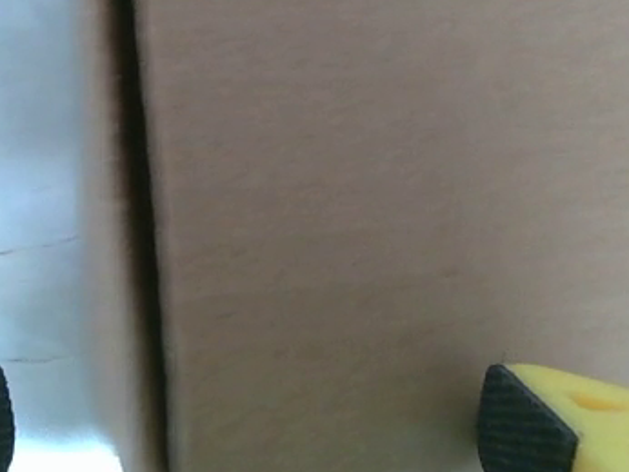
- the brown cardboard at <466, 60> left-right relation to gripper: right
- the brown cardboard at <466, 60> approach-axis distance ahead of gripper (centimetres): 4.2
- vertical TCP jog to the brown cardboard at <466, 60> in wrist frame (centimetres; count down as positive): -3.2
